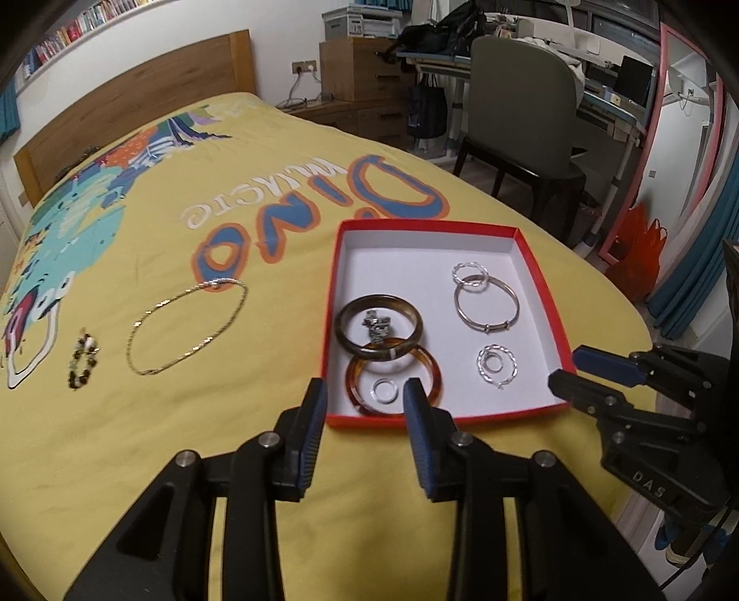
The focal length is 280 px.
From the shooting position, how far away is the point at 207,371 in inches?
8.66

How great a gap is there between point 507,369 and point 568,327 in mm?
97

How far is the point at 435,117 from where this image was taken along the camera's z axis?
4.424ft

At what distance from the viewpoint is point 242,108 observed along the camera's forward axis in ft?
2.919

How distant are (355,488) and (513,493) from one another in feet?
0.452

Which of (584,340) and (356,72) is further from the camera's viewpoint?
(356,72)

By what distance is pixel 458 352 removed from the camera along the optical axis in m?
0.236

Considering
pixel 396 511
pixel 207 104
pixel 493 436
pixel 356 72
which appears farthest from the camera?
pixel 356 72

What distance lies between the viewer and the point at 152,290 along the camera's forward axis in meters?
0.277

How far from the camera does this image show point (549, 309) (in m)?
0.225

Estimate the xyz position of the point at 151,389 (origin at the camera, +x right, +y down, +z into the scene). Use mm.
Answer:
(-202, 74, 204)

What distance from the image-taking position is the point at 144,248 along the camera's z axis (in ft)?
1.092

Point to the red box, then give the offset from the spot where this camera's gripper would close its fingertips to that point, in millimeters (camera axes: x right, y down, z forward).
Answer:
(544, 296), offset (172, -49, 104)

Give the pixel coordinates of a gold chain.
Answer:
(185, 330)

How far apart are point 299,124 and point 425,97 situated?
0.937 metres

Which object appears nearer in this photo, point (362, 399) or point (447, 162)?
point (362, 399)

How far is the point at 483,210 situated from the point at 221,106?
1205mm

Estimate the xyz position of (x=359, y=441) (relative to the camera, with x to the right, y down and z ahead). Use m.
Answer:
(-0.005, 0.095, 0.193)

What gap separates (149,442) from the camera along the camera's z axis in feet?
0.573
